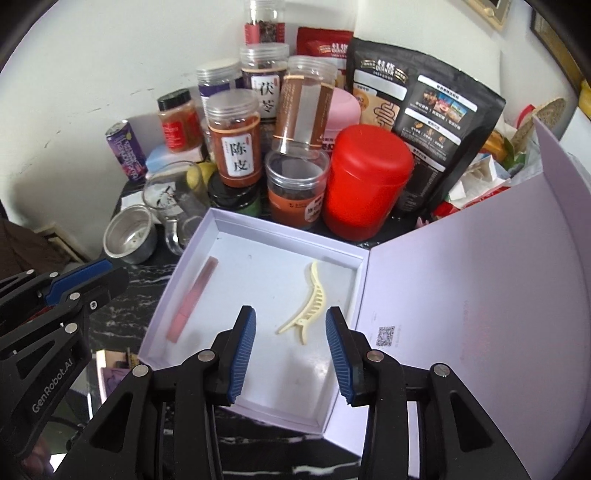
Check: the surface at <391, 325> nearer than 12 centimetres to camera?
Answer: No.
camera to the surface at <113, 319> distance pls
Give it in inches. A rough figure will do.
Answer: 11 inches.
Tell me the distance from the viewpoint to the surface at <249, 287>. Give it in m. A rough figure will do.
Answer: 0.30 metres.
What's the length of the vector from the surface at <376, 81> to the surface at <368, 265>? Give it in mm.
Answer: 260 millimetres.
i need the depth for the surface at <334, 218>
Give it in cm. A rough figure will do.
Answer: 32 centimetres.
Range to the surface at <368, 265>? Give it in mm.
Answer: 259 millimetres.
